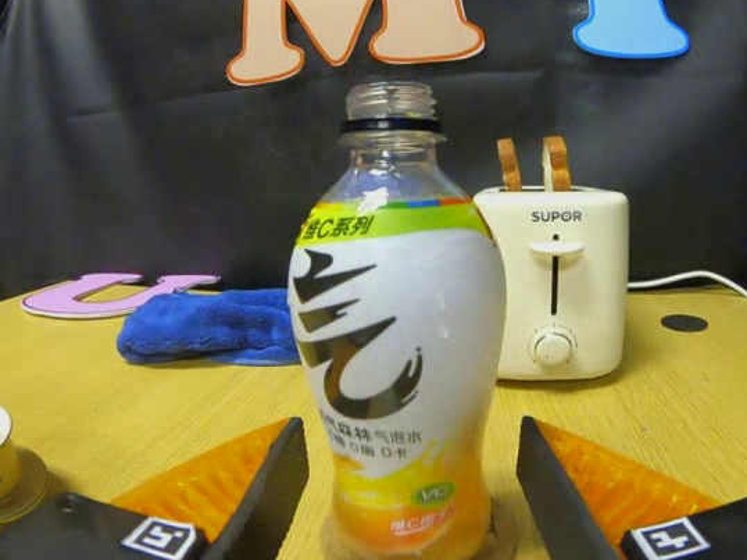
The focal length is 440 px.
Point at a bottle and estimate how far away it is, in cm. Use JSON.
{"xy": [395, 277], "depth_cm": 11.9}
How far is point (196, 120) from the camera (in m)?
0.659
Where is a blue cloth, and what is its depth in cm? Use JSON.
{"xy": [190, 325], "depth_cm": 40.5}
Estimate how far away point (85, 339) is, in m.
0.412
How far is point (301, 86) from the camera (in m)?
0.632
